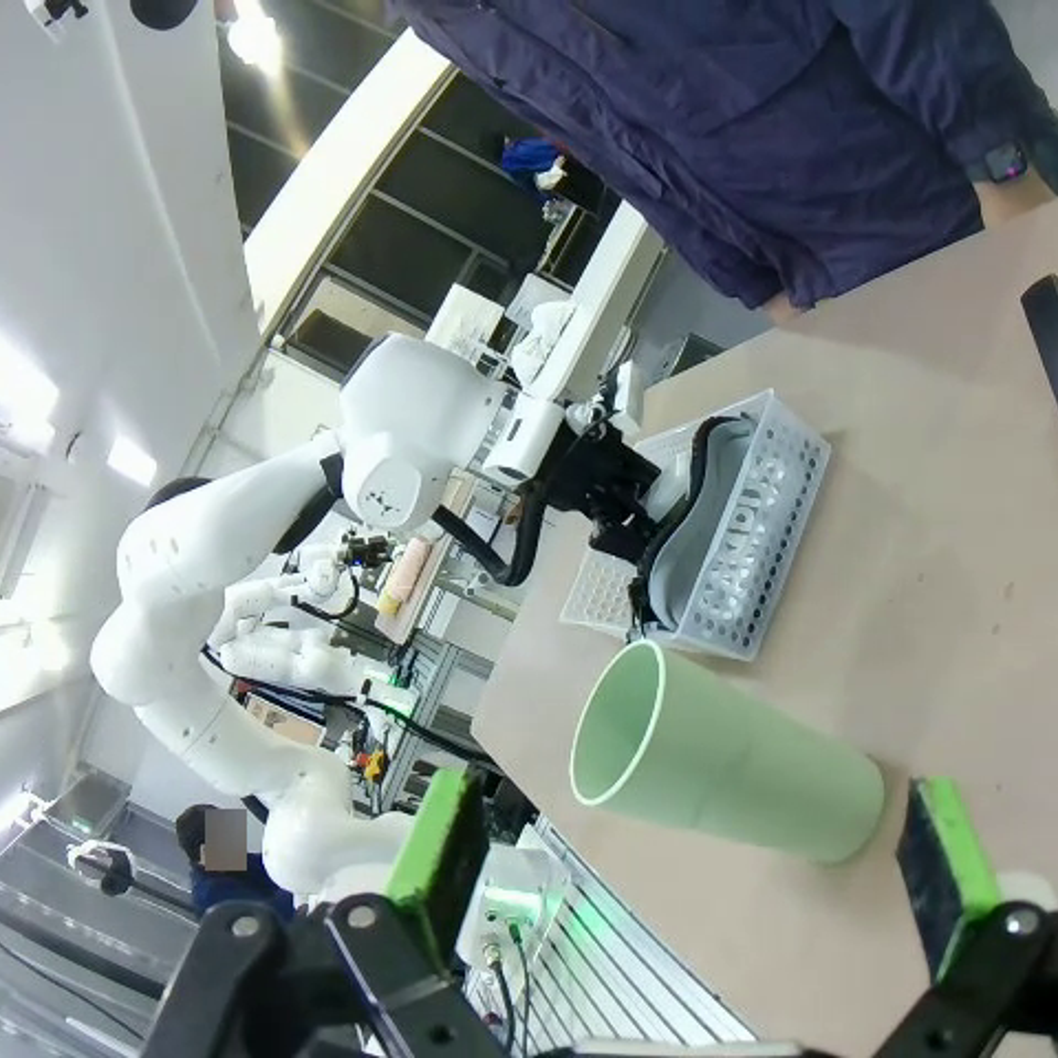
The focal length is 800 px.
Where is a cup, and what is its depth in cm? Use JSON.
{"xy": [675, 748], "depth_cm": 35.5}
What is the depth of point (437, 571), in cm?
249.8
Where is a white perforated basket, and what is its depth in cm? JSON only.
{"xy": [735, 596], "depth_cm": 60.0}
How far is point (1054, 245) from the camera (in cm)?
48.1
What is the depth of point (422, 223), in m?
5.676
